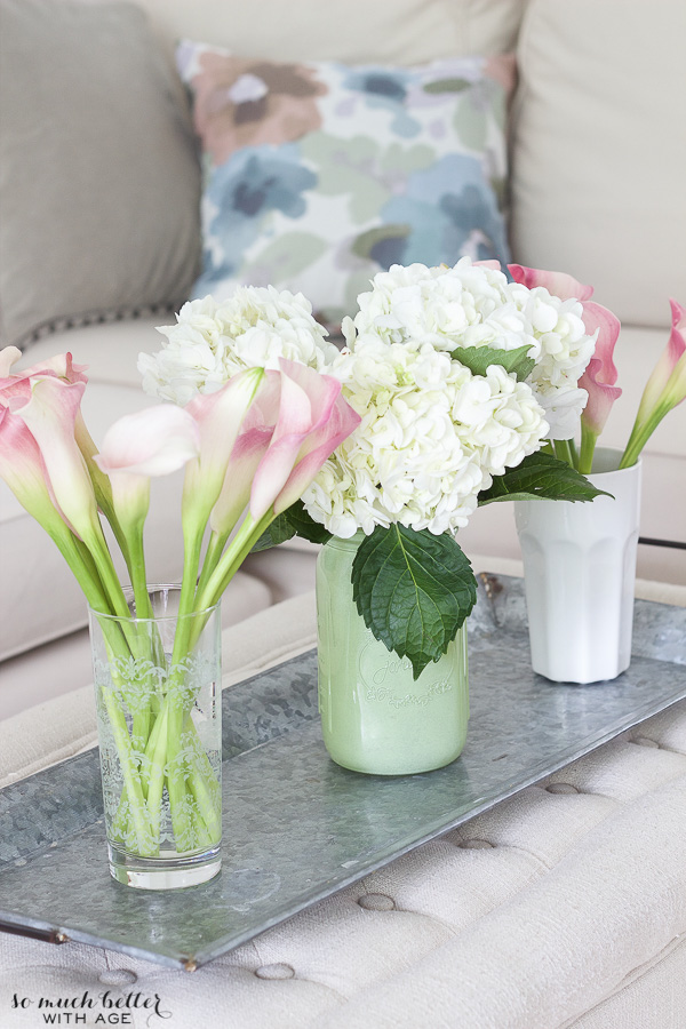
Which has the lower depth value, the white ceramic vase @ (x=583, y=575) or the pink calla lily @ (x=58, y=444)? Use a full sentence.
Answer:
Looking at the white ceramic vase @ (x=583, y=575) and the pink calla lily @ (x=58, y=444), the camera sits closer to the pink calla lily.
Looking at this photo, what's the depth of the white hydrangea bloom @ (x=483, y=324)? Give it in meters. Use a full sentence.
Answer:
Relative to the camera, the white hydrangea bloom @ (x=483, y=324) sits at a depth of 0.943 meters.
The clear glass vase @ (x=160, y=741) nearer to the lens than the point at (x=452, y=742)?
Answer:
yes
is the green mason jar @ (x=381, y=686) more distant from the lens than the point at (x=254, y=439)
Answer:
yes
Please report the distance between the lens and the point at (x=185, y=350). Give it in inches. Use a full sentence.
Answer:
The point at (x=185, y=350) is at a depth of 37.4 inches.
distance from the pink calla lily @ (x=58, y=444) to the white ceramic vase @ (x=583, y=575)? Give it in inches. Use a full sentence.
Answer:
A string stretched from the pink calla lily @ (x=58, y=444) to the white ceramic vase @ (x=583, y=575) would measure 16.1 inches.
